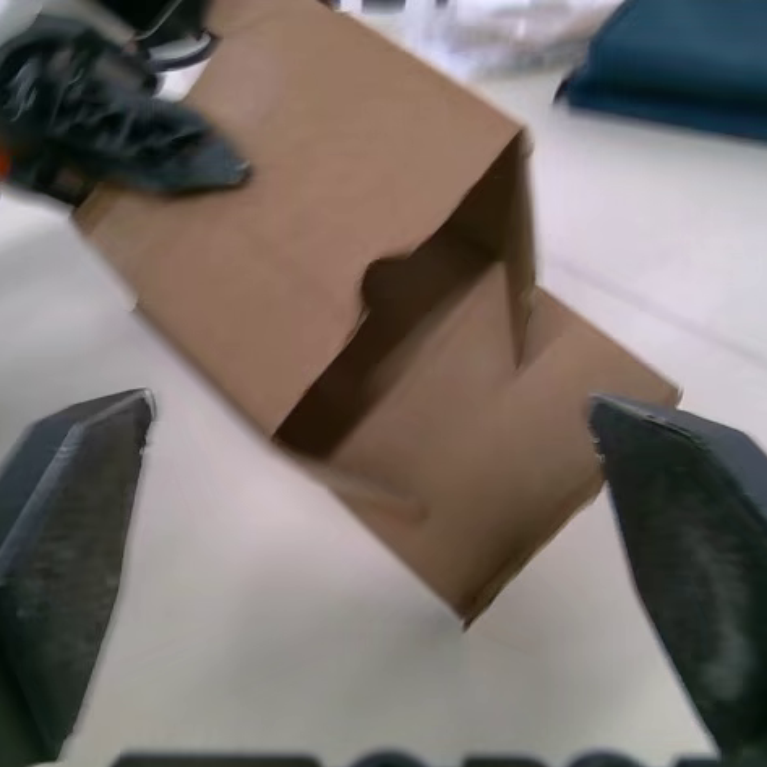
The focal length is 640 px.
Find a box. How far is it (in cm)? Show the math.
Pixel: (354, 295)
Opposite edges: (248, 418), (518, 126)
Size in pixels = sqrt((518 - 248)^2 + (418 - 126)^2) = 398 px
Actual size: about 10.5 cm
Distance from the camera = focal length * actual size / size in pixels = 640 * 10.5 / 398 = 16.9 cm
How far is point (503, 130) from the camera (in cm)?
16.6
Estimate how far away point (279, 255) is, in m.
0.18
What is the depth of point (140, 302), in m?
0.19
